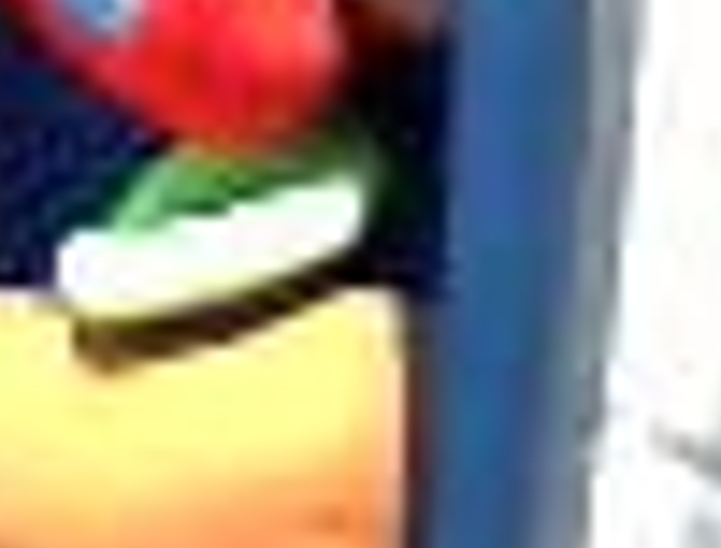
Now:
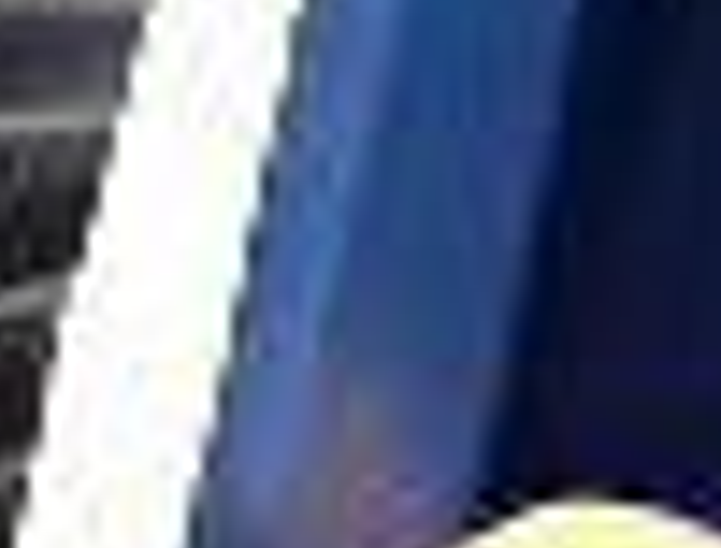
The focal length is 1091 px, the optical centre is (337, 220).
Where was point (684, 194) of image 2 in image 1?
out of view
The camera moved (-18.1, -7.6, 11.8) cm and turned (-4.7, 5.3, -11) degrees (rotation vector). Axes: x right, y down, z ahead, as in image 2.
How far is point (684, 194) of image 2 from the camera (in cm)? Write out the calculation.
Same point in image 1: out of view, so can't triangulate
Estimated depth: about 18.5 cm
